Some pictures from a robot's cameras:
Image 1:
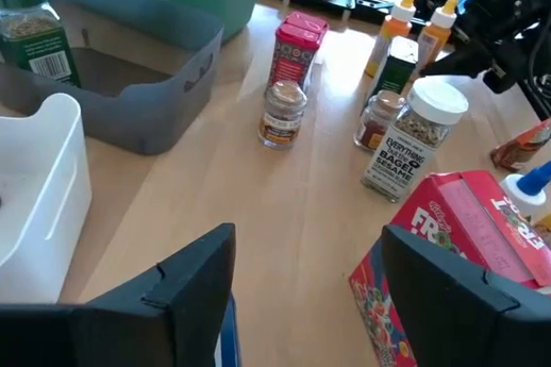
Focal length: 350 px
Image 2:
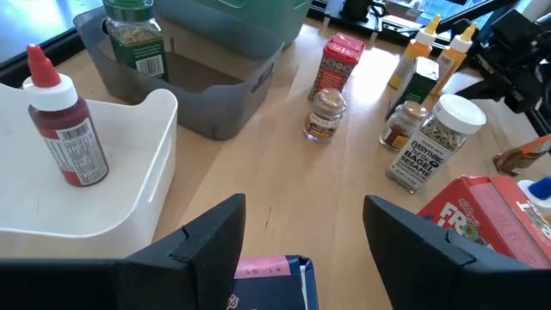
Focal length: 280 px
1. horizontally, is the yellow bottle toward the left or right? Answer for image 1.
right
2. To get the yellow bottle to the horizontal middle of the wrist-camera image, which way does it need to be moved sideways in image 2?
left
